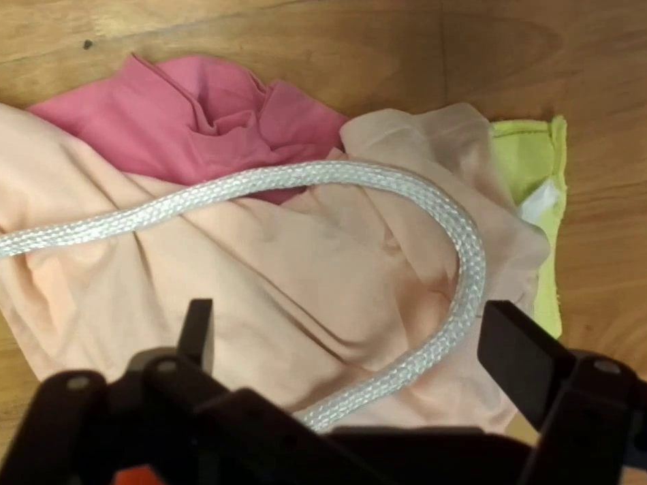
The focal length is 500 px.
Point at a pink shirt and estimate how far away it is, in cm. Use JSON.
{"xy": [198, 129], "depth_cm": 28.5}
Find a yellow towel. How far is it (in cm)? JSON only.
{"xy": [518, 157], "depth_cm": 31.8}
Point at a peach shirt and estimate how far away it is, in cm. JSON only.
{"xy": [293, 279], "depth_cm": 28.5}
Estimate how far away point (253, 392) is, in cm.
9.8
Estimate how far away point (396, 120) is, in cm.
29.0
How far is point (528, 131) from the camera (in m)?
0.311
